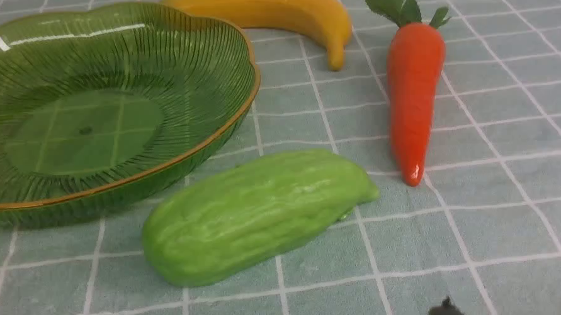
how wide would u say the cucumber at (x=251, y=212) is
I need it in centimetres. Around 4.7 centimetres.
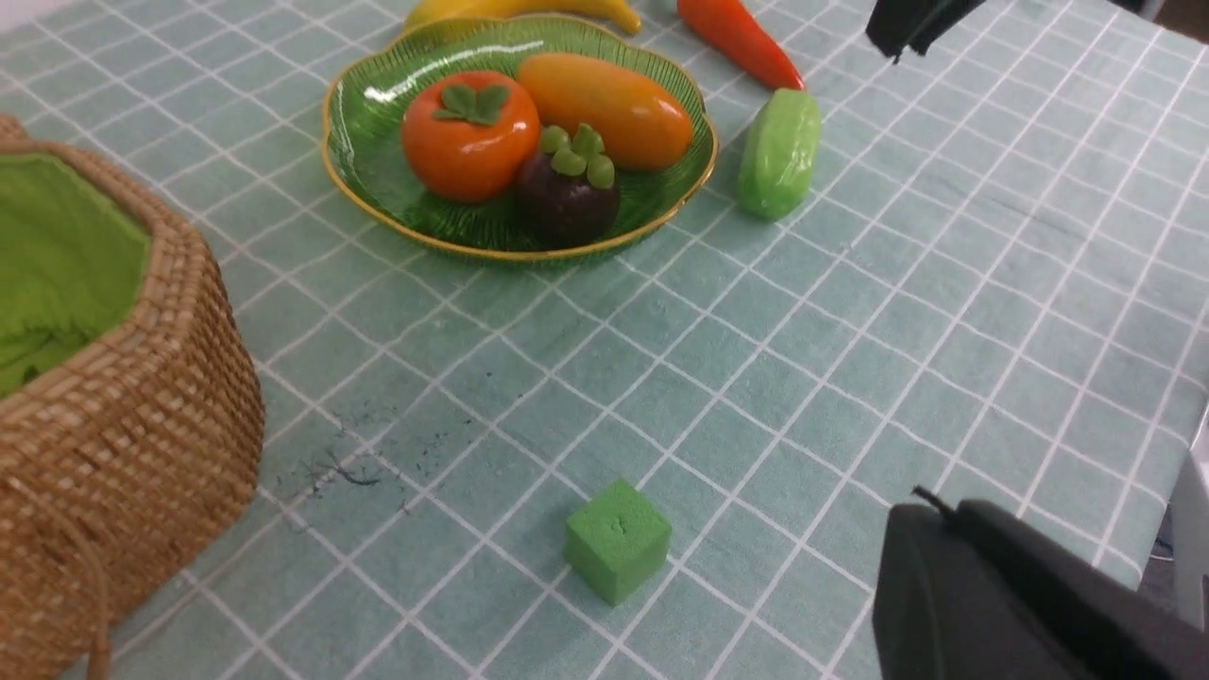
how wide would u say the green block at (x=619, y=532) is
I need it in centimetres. Around 4.6 centimetres.
